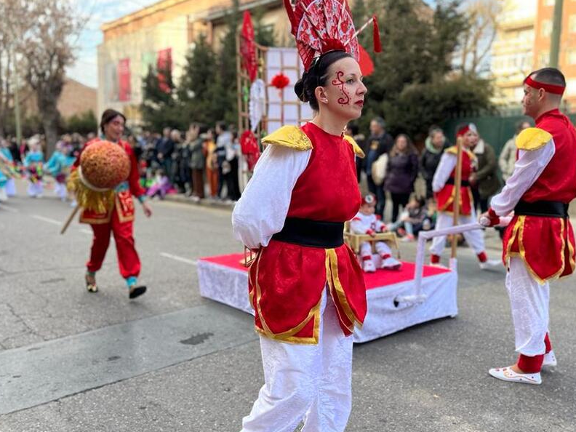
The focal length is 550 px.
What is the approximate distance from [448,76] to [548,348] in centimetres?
1232

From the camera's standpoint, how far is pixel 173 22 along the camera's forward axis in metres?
30.0

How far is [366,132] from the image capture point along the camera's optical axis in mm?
15222

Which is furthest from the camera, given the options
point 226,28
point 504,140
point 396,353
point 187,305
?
point 226,28

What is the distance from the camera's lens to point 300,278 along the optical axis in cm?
219

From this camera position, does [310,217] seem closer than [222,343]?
Yes

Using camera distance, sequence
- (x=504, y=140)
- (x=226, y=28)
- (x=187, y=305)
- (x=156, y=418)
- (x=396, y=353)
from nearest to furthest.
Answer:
1. (x=156, y=418)
2. (x=396, y=353)
3. (x=187, y=305)
4. (x=504, y=140)
5. (x=226, y=28)

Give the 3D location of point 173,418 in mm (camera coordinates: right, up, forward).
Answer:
(-661, -1170, 3178)

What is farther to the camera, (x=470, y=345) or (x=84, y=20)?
(x=84, y=20)

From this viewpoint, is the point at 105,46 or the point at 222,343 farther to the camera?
the point at 105,46

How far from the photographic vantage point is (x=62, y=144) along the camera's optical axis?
15780mm

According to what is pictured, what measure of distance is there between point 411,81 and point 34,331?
39.8 ft

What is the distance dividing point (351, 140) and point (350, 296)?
29.9 inches

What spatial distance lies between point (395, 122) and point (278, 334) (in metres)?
12.7

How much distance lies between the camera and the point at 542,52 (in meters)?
43.3

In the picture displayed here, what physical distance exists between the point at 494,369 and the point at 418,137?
1159 cm

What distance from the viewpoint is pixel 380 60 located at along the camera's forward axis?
47.5 ft

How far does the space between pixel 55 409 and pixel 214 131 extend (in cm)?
1415

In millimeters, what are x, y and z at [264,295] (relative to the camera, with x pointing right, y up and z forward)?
(-96, -327, 2258)

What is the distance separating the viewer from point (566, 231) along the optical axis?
361 cm

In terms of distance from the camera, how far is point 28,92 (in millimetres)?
36842

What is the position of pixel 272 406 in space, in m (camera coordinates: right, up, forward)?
(-0.06, -0.75, 2.16)

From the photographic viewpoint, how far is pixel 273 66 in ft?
22.7
